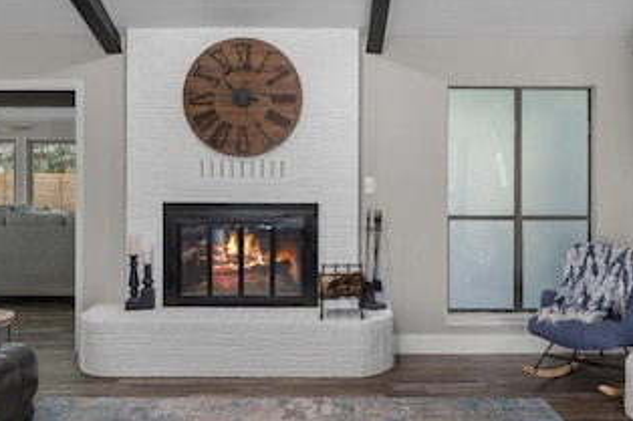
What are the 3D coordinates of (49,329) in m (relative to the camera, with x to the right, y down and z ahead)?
(-2.12, 0.94, 5.34)

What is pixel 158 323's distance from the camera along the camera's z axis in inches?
171

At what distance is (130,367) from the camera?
14.1 feet

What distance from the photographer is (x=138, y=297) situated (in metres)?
4.64

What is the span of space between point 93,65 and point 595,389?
3.91m

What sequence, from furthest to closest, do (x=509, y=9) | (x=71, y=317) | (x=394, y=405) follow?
1. (x=71, y=317)
2. (x=509, y=9)
3. (x=394, y=405)

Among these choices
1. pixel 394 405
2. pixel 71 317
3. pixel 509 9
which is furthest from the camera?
pixel 71 317

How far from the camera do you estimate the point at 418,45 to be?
192 inches

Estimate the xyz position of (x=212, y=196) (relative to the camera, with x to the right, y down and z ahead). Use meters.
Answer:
(-0.74, -0.11, 4.82)

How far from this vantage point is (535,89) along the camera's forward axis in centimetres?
512

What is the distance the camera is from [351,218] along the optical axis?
16.0ft

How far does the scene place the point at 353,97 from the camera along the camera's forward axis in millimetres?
4815

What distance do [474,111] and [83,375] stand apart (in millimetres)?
3315

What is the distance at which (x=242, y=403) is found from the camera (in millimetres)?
3759

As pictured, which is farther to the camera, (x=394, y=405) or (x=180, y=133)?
(x=180, y=133)

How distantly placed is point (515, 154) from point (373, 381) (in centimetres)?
206

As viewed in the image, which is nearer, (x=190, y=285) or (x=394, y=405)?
(x=394, y=405)

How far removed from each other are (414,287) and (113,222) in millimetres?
2212

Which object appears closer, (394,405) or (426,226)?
(394,405)

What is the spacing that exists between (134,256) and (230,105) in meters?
1.25

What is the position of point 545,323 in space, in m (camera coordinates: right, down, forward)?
(1.37, 0.67, 4.32)

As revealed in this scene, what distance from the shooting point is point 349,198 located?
487 centimetres

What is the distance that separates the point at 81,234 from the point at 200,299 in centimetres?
99
